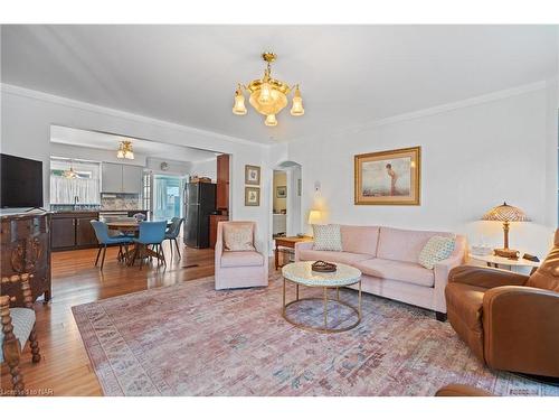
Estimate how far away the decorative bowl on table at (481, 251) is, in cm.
286.2
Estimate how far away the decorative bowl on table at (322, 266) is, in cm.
261.1
